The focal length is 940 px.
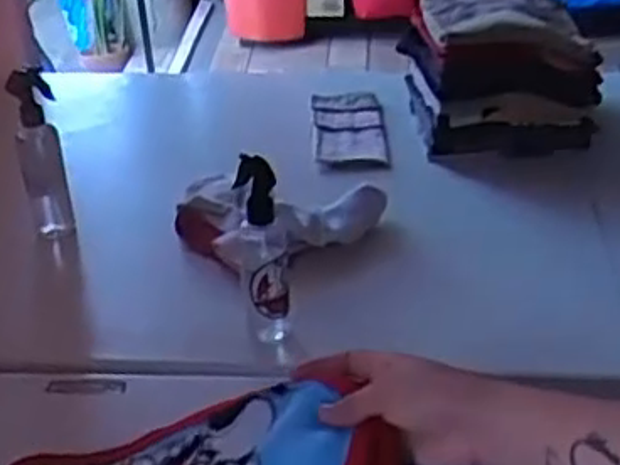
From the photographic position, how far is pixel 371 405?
23.33 inches

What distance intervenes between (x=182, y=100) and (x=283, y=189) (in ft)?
1.022

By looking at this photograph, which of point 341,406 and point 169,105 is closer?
point 341,406

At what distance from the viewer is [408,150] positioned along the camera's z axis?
126.6cm

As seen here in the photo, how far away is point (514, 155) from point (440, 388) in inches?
29.13

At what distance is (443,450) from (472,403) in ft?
0.118

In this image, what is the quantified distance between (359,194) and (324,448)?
52.2 cm

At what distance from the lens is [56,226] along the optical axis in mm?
1136

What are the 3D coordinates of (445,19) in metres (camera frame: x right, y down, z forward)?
(0.176, -0.277, 1.225)

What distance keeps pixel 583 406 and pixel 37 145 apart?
75.0 centimetres

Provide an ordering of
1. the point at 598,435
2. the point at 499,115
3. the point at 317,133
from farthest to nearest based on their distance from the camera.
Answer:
the point at 317,133, the point at 499,115, the point at 598,435

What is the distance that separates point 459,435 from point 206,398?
0.390 meters

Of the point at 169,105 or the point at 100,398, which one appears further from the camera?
the point at 169,105

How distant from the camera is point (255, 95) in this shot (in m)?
1.471

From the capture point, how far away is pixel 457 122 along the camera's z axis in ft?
3.969

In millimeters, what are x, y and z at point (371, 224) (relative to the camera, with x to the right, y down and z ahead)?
(71, -9, 1088)

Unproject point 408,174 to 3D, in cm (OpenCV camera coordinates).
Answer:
(12.8, -7.6, 122.2)

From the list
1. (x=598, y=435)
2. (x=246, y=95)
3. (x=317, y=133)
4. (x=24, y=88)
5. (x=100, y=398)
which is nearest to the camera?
(x=598, y=435)

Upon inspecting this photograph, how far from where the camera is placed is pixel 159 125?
1.482 meters

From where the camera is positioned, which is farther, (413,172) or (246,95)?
(246,95)

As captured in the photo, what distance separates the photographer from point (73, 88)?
1.463 meters

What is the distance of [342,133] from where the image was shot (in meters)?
1.312

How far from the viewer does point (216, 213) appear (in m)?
1.124
